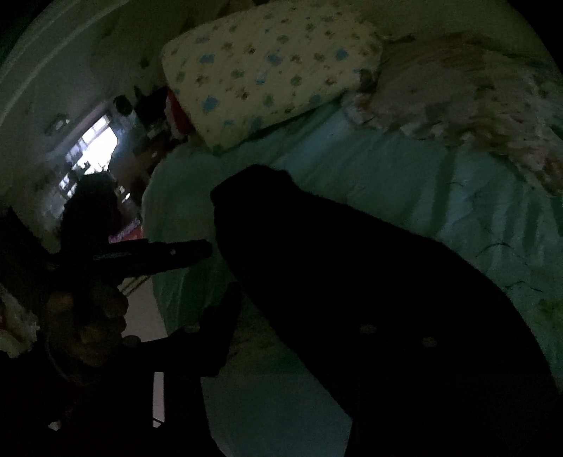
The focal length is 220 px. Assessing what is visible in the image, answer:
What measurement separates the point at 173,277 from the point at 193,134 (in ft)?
1.118

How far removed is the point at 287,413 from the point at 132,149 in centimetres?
275.4

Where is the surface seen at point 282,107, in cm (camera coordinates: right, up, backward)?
(0.6, 25.9, -39.4)

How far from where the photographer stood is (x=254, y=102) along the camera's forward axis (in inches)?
14.66

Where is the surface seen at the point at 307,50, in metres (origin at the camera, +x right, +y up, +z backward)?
(0.060, 0.396, -0.345)

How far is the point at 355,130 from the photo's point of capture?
14.31 inches

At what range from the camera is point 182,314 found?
243mm

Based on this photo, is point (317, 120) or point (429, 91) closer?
point (429, 91)

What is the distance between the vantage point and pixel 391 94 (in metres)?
0.315

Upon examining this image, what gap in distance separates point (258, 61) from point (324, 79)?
5.68 inches

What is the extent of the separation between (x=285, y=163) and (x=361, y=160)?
0.133 meters

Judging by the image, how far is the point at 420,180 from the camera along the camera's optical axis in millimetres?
239

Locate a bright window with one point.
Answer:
(94, 147)

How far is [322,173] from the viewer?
0.322m

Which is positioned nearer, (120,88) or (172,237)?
(172,237)

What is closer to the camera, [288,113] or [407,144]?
[407,144]

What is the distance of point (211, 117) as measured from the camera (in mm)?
365

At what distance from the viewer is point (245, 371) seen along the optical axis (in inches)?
6.75
